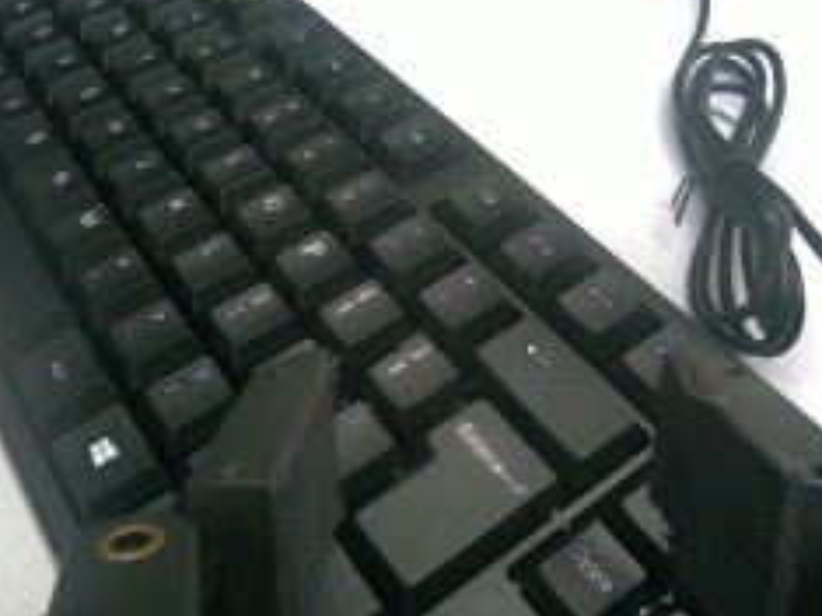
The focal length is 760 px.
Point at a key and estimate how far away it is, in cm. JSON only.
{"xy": [540, 383], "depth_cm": 14.7}
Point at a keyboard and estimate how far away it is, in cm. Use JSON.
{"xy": [222, 208], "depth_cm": 18.0}
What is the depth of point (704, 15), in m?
0.252
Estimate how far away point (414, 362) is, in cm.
15.1
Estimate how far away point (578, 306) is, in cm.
15.7
